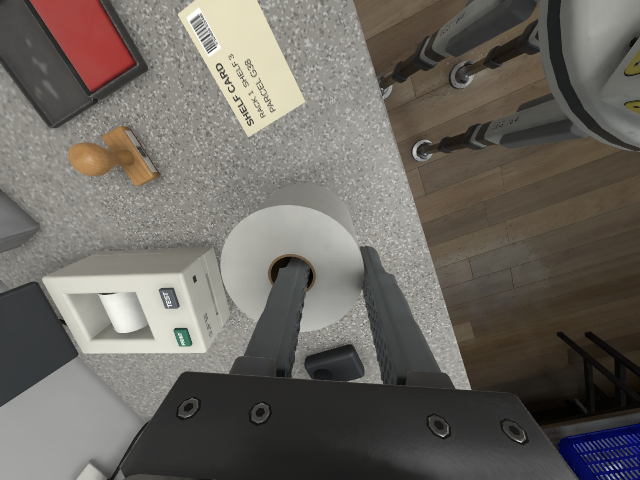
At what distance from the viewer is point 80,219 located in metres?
0.327

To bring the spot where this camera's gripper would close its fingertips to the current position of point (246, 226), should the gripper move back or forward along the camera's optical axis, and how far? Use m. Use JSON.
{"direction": "back", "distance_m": 0.038}

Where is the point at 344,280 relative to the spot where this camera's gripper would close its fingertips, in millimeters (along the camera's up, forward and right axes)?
(-13, -28, 4)

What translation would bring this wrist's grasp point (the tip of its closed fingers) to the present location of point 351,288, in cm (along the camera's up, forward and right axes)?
(-1.8, -2.6, 0.8)

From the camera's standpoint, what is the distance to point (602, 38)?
0.659 feet

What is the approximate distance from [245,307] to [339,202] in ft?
0.324

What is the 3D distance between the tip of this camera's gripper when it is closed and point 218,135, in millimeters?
215

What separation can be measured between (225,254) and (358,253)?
0.247 ft

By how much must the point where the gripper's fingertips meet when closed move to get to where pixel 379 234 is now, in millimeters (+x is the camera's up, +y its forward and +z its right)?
(18, 143, 67)

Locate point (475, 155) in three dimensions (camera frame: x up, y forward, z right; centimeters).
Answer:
(38.9, 110.1, 71.6)

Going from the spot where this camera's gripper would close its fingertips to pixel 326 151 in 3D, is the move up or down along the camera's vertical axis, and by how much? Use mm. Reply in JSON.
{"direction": "up", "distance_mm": 114}

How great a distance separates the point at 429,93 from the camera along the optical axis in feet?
3.354

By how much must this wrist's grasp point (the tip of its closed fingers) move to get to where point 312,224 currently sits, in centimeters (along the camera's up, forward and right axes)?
(1.9, -4.0, -1.4)

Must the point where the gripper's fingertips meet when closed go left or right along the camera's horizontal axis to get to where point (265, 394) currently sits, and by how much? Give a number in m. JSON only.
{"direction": "left", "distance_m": 0.022}

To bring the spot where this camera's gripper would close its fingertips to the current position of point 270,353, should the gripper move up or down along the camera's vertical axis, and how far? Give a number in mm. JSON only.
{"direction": "down", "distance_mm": 25}

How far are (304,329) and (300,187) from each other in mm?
99

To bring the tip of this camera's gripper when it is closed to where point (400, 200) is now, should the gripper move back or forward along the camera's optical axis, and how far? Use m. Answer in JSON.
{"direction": "forward", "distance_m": 0.126}

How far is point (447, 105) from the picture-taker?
1.035 meters

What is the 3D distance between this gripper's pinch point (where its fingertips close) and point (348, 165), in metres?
0.153

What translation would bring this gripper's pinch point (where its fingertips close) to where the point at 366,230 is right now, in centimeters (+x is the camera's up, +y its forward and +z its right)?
(2.3, 14.2, 5.0)
